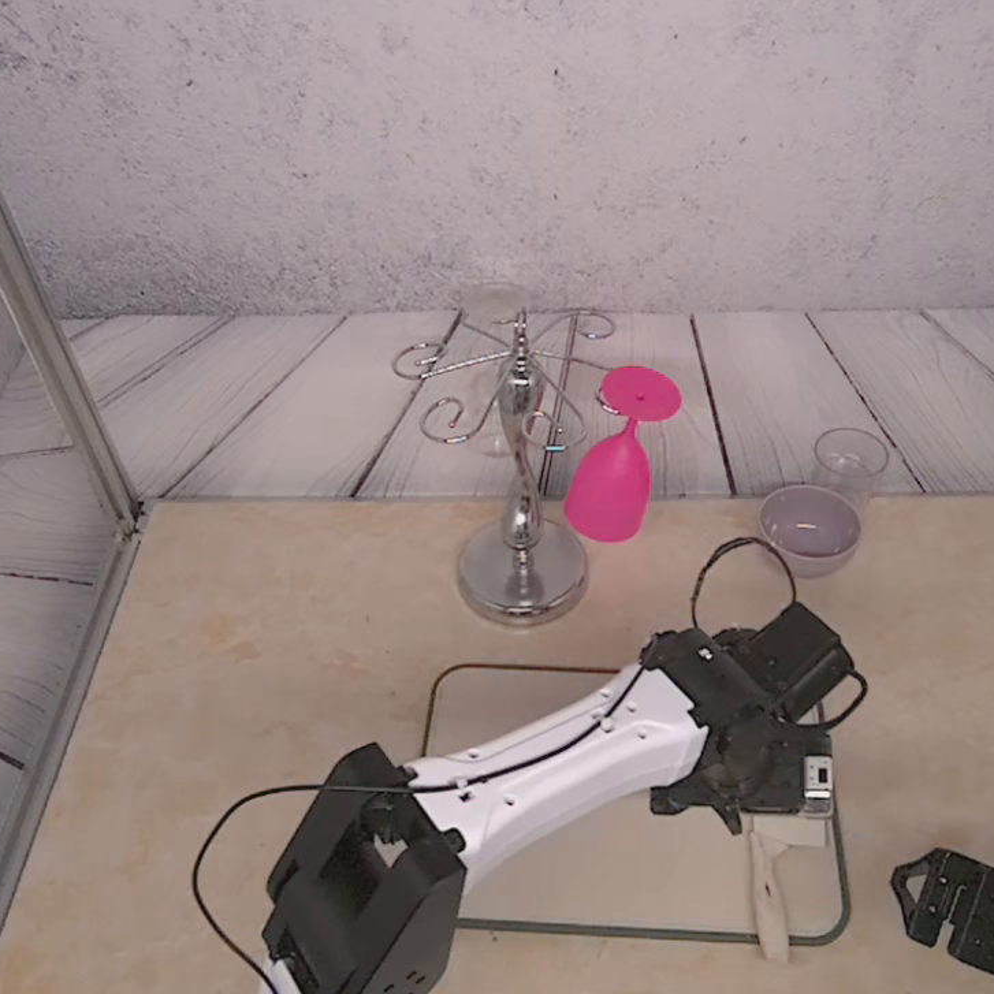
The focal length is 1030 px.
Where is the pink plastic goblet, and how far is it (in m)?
(609, 498), 1.035 m
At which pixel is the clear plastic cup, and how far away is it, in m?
(853, 458), 1.217 m
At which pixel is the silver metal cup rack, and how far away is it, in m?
(527, 568), 1.152 m
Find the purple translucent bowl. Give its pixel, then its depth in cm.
(807, 529), 116.7 cm
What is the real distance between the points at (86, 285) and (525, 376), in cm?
47.6
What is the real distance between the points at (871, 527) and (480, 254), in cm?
55.5
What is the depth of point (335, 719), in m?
1.05
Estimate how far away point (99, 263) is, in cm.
103.0
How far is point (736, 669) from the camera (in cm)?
64.4
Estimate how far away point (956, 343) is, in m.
1.11
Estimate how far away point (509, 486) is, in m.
1.10
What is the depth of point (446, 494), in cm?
126.4
